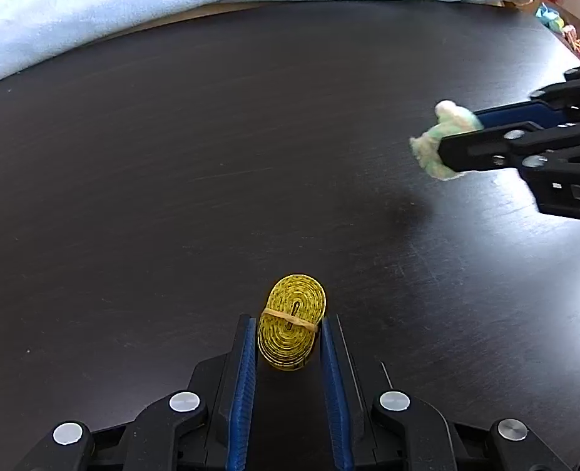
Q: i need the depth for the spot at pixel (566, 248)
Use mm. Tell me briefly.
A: The spot at pixel (566, 248) appears at a camera distance of 200 mm.
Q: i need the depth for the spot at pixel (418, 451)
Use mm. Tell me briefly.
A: The spot at pixel (418, 451) appears at a camera distance of 63 mm.
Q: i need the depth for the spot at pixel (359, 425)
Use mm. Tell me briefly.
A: The spot at pixel (359, 425) appears at a camera distance of 74 mm.
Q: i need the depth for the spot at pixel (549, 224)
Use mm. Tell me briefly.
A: The spot at pixel (549, 224) appears at a camera distance of 207 mm.
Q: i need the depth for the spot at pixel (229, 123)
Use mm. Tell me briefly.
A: The spot at pixel (229, 123) appears at a camera distance of 222 mm.
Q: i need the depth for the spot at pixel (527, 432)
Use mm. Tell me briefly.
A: The spot at pixel (527, 432) appears at a camera distance of 62 mm.
